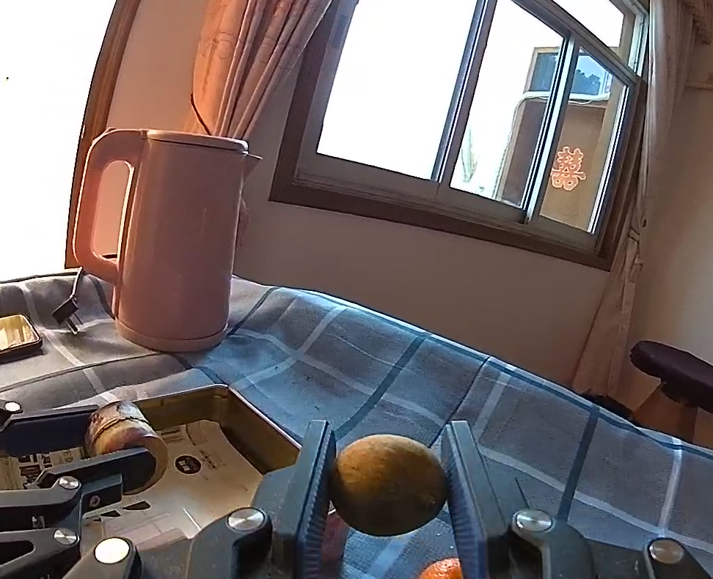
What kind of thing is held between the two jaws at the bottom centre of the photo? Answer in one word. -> Fruit
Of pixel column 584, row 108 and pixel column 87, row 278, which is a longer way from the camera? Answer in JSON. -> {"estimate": "pixel column 584, row 108"}
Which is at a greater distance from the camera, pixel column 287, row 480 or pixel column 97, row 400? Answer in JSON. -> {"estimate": "pixel column 97, row 400"}
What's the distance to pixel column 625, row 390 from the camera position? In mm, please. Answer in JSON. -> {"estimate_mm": 2087}
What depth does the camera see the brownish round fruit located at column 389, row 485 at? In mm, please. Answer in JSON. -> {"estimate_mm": 94}
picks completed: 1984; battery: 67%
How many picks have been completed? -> The number of picks completed is 1984.
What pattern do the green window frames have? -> The window frame is brown, not green.
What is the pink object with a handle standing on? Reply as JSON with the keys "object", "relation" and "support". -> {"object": "pink kettle", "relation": "on", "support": "plaid cloth"}
